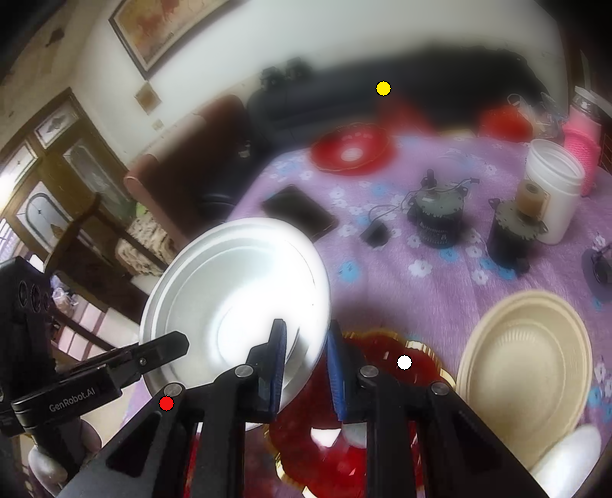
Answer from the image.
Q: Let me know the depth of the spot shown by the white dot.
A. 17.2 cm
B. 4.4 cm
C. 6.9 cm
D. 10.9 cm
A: A
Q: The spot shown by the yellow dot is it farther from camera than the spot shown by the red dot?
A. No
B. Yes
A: B
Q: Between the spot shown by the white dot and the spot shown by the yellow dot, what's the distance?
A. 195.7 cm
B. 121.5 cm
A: B
